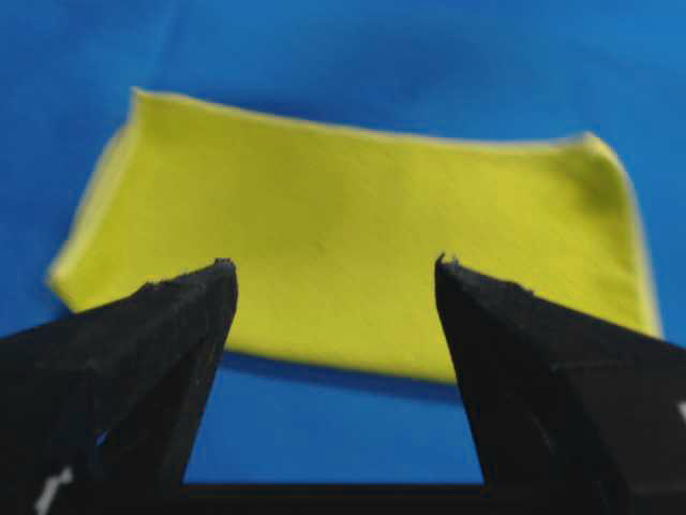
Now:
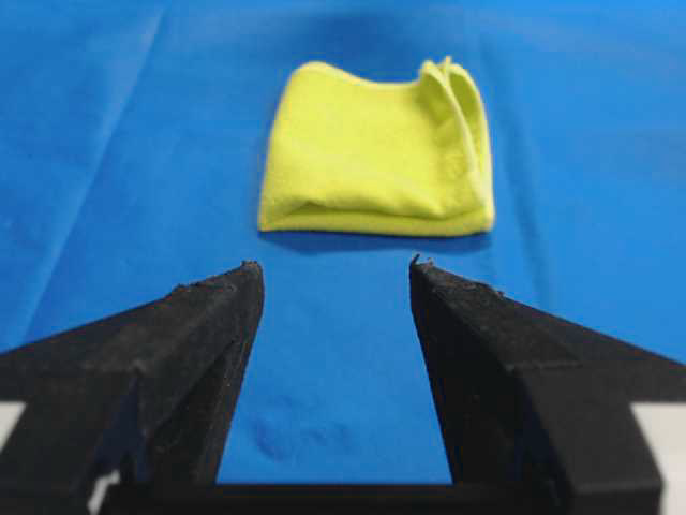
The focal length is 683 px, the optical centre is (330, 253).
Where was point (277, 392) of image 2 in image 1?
out of view
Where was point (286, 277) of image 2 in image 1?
[315, 445]
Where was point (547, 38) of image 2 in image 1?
[670, 78]
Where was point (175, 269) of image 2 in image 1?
hidden
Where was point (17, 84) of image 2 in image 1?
out of view
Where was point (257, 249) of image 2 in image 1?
[279, 394]
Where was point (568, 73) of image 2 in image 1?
out of view
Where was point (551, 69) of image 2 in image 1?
[676, 128]
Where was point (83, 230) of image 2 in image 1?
hidden
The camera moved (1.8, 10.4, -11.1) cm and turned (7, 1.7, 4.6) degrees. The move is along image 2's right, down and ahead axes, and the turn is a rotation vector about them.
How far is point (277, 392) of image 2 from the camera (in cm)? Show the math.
Match in image 1: out of view, so can't triangulate
Depth by eye ≈ 34.2 cm
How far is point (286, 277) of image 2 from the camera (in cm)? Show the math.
Match in image 1: (315, 445)
Lens distortion: small
Without the rotation = (315, 445) rotated by (-7, -1.7, -4.6) degrees = (313, 540)
Shift in y = 540 − 277 = 263 px
Pixels from centre = 540 − 253 = 287 px
Depth = (focal length × move down − pixels from centre × move ahead) / shift = (683 × 10.4 − 287 × (-11.1)) / 263 = (7103.2 − (-3185.7)) / 263 = 10288.9 / 263 = 39.1 cm
